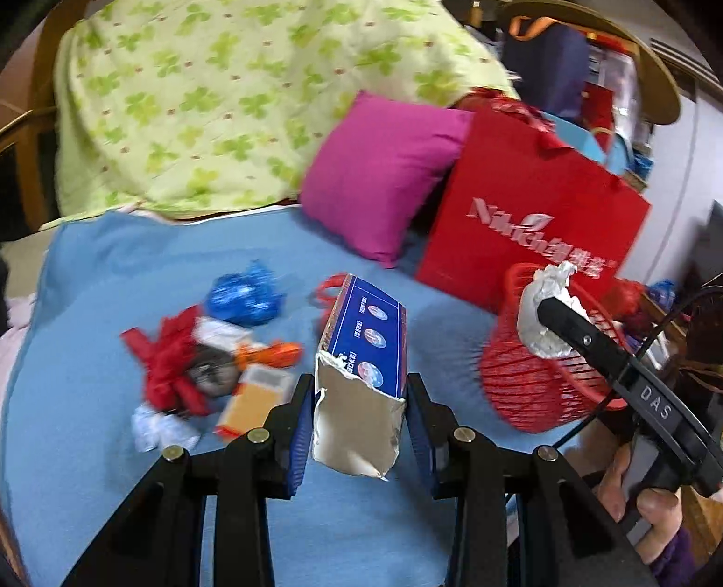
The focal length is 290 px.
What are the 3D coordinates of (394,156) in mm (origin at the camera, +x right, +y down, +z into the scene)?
(62, -258, 495)

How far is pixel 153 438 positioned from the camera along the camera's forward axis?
20.2 centimetres

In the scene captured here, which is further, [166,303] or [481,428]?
[166,303]

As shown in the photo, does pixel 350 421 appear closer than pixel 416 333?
Yes

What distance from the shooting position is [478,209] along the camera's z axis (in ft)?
1.294

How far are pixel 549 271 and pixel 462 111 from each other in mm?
487

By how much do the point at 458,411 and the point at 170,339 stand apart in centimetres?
32.8

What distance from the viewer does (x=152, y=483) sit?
0.048 metres

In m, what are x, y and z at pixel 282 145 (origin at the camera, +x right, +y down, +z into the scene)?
(-0.259, -0.492, 0.835)

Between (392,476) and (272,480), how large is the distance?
0.222 m

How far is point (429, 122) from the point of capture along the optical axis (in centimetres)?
47.9

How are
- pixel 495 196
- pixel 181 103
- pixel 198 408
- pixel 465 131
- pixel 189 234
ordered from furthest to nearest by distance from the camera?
pixel 181 103
pixel 189 234
pixel 465 131
pixel 495 196
pixel 198 408

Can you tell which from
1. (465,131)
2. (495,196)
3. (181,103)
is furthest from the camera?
(181,103)

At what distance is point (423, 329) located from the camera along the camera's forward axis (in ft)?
1.389

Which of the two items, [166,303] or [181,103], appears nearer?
[166,303]

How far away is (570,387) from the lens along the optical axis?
21.0cm

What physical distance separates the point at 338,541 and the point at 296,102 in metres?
1.034

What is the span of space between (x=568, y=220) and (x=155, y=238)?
2.538 ft

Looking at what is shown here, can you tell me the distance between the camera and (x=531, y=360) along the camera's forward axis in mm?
251

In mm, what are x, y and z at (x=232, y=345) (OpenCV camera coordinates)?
(-146, 59, 299)

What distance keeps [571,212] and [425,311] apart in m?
0.283

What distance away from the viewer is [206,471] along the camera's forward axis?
0.061 metres

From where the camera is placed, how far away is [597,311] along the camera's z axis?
13.29 inches
